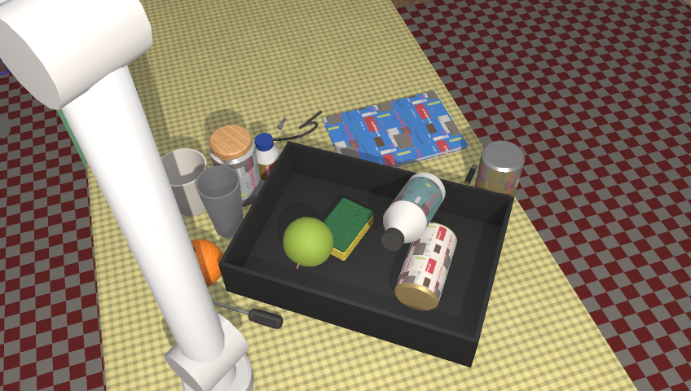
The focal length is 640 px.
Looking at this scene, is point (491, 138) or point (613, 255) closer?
point (613, 255)

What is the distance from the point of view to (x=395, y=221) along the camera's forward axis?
90.6cm

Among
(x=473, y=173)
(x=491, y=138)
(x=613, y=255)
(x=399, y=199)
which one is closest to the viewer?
(x=399, y=199)

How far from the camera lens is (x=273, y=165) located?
1.08 m

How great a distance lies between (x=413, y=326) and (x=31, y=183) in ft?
5.51

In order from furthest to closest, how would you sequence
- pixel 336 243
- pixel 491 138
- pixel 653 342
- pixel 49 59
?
pixel 491 138 → pixel 653 342 → pixel 336 243 → pixel 49 59

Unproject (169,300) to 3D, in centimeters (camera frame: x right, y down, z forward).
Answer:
(-18.0, 10.8, 66.2)

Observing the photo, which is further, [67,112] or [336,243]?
[336,243]

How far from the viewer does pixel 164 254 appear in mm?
601

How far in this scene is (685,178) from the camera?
81.06 inches

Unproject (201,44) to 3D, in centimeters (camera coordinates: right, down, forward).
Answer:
(-30.7, -32.2, 137.3)

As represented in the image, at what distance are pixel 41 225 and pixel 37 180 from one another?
0.20 metres

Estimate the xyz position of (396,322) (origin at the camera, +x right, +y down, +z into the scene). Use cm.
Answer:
(6.9, 17.2, 87.6)

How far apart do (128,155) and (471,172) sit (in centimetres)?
72.7

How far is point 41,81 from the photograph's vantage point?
416mm

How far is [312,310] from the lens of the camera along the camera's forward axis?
93.7cm

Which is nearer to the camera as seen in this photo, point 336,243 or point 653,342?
point 336,243

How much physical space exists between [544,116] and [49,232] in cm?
167.5

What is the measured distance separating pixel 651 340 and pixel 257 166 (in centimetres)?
124.0

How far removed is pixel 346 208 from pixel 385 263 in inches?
4.31

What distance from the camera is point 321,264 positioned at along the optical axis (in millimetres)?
1011

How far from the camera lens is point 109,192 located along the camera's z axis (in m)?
0.53

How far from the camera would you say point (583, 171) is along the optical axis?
6.849 ft
